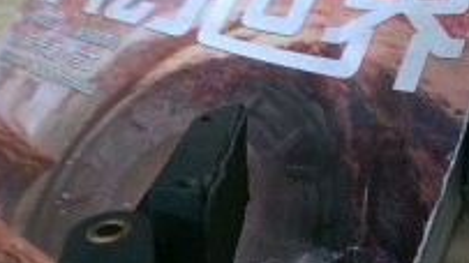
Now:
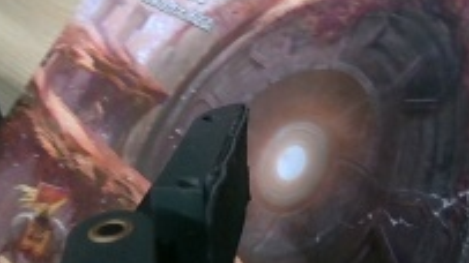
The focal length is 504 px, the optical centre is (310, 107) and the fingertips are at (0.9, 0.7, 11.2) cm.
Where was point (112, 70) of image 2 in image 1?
[2, 142]
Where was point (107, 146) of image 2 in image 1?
out of view
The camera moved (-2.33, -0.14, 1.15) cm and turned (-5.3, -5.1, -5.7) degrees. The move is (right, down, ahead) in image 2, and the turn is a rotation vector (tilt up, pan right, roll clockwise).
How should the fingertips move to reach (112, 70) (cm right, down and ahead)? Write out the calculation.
In image 1: (2, 142)
Lens distortion: small
With the camera's turn undone = (2, 142) rotated by (5.3, 5.1, 5.7) degrees = (61, 68)
Shift in x = 61 − 112 = -51 px
Pixels from centre = 61 − 310 = -249 px
Depth = (focal length × move right − pixels from centre × move ahead) / shift = (504 × (-2.33) − (-249) × 1.15) / (-51) = (-1174.32 − (-286.35)) / (-51) = -887.97 / (-51) = 17.4 cm
Right of the camera = (x − centre x) × depth / focal length = (112 − 310) × 17.4 / 504 = -6.8 cm
Down from the camera = (y − centre y) × depth / focal length = (70 − 107) × 17.4 / 504 = -1.3 cm
From the fingertips = (right, down, depth) − fingertips = (-6.8, -1.3, 17.4) − (0.9, 0.7, 11.2) = (-7.7, -2.0, 6.2) cm
If I closed now, would that point be between the fingertips? no
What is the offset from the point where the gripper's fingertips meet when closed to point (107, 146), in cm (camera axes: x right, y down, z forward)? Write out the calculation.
In image 1: out of view, so can't triangulate
Depth by eye ≈ 15.8 cm
Right of the camera = (x − centre x) × depth / focal length = (107 − 310) × 15.8 / 504 = -6.4 cm
Down from the camera = (y − centre y) × depth / focal length = (146 − 107) × 15.8 / 504 = 1.2 cm
From the fingertips = (right, down, depth) − fingertips = (-6.4, 1.2, 15.8) − (0.9, 0.7, 11.2) = (-7.3, 0.5, 4.6) cm
If I closed now, would that point be between the fingertips? no
